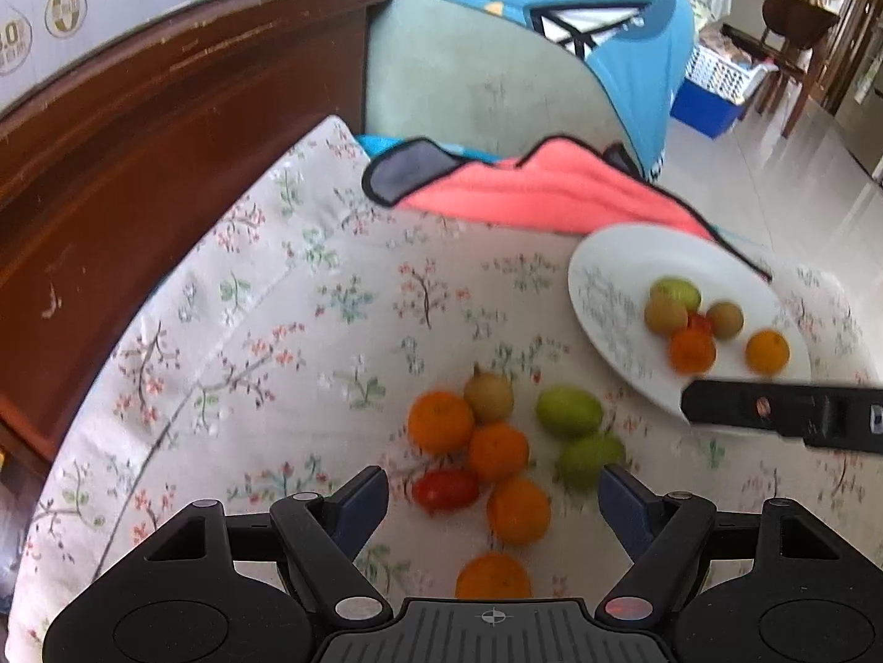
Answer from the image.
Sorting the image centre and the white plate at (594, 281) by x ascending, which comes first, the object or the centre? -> the centre
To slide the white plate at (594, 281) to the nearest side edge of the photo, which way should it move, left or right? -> right
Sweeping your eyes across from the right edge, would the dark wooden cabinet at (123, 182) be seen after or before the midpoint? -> after
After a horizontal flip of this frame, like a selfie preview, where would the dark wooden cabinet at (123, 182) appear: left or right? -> right
